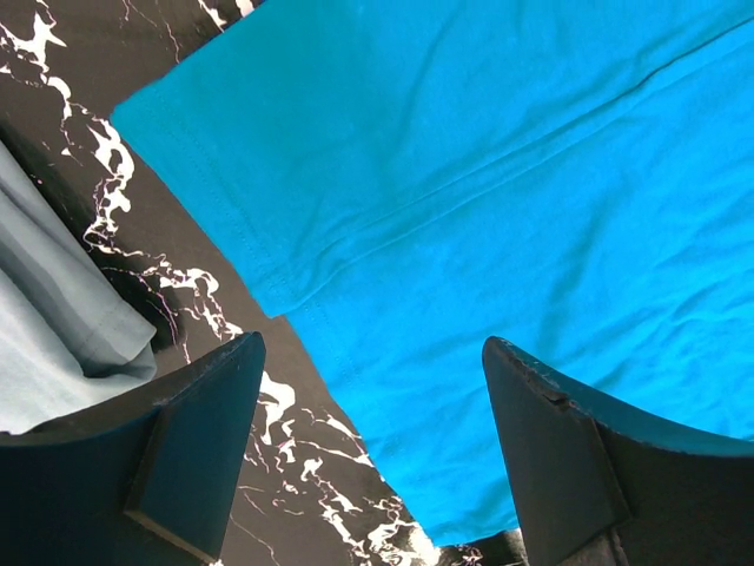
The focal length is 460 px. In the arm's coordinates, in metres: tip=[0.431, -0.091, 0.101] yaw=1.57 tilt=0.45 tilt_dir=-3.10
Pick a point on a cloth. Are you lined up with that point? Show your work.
Cloth: pixel (425, 177)
Where the gripper would land: (378, 255)
Error right in the picture ~ 0.022 m
Error up in the picture ~ 0.040 m
Picture right, in the arm's axes = (cos(yaw), sin(yaw)) = (cos(1.57), sin(1.57)) = (0.001, 1.000)
Picture up, in the arm's axes = (-sin(yaw), cos(yaw)) = (-1.000, 0.001)
Move = error right * picture right + error up * picture up = 0.022 * (0.001, 1.000) + 0.040 * (-1.000, 0.001) = (-0.040, 0.022) m
New position = tip + move = (0.431, -0.091) + (-0.040, 0.022) = (0.391, -0.069) m
Length of the move = sqrt((-0.040)**2 + 0.022**2) = 0.046 m
Lined up (within 0.02 m)? 0.046 >= 0.02, so no
